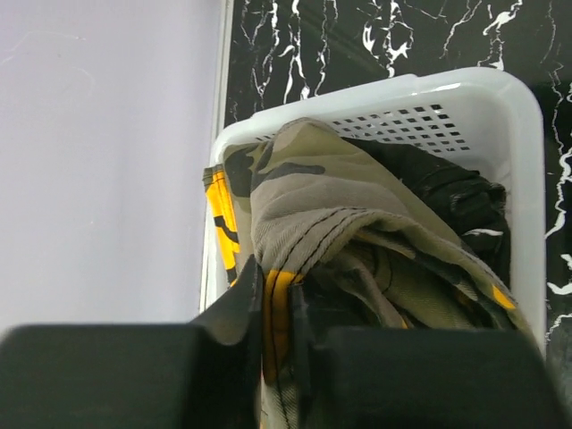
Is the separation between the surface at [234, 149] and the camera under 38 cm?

yes

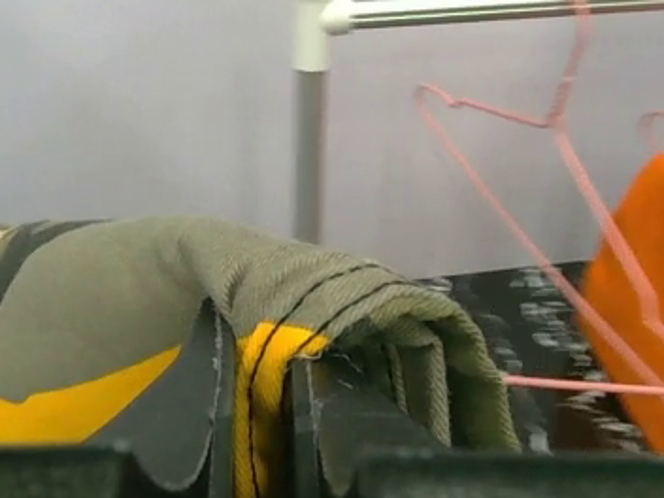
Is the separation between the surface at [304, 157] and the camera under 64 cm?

yes

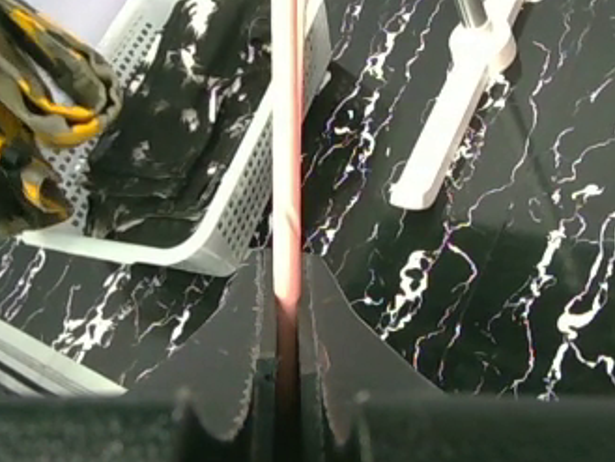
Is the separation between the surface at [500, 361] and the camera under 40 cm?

no

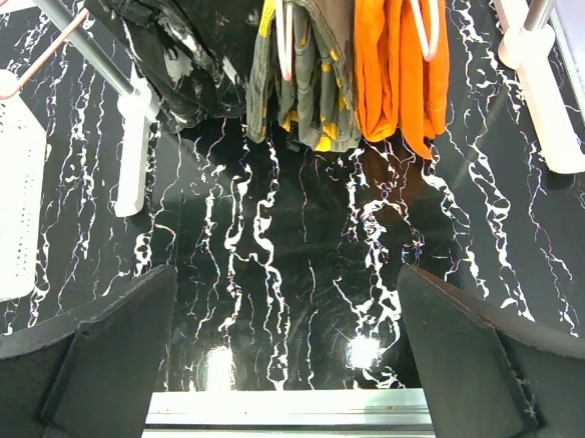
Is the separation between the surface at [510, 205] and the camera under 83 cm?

yes

